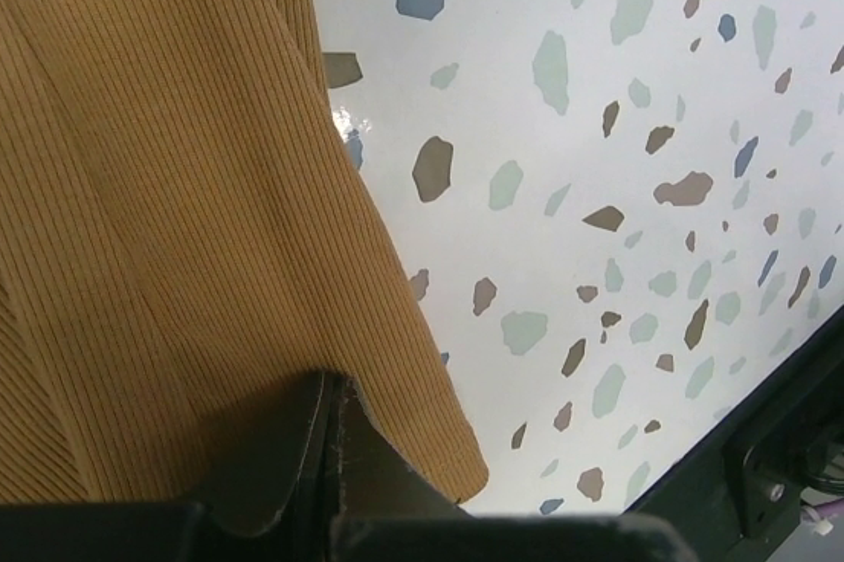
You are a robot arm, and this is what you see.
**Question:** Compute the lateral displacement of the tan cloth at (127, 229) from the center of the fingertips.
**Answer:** 1.4 in left

